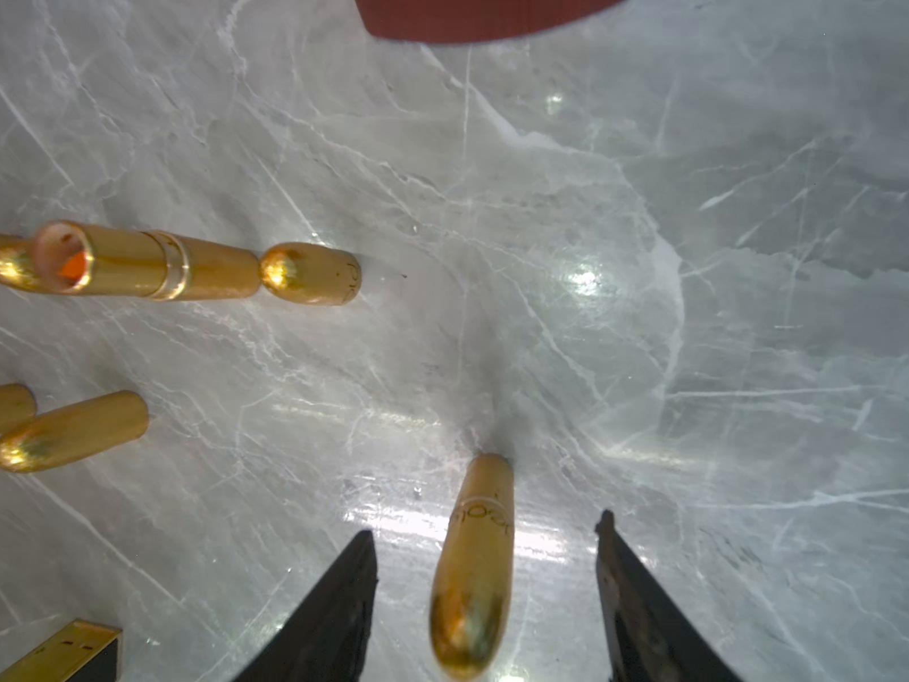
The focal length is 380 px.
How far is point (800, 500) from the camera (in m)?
0.136
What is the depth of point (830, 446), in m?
0.134
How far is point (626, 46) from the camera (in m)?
0.130
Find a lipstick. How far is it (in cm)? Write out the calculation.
Pixel: (473, 561)
Endpoints: (438, 561), (512, 573)
Span in the image = sqrt((512 - 438)^2 + (573 - 561)^2) = 75 px
Real span: about 1.8 cm
Distance from the camera = focal length * real span / span in the image = 380 * 1.8 / 75 = 9.1 cm
